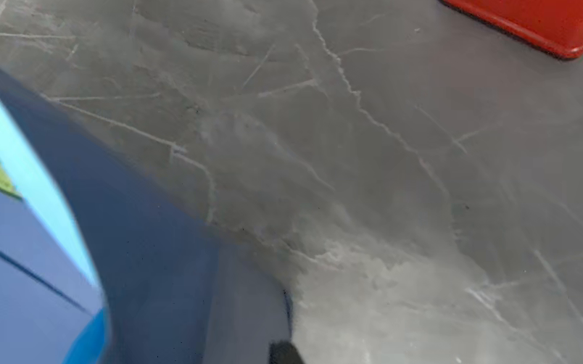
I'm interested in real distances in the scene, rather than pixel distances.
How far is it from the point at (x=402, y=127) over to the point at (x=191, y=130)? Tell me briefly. ~10.1 centimeters
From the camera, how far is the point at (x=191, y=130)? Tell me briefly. Close to 24.6 centimeters.
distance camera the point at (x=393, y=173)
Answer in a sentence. That's 22.9 centimeters.
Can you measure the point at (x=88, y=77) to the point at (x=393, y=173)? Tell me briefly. Straight line: 16.9 centimeters.
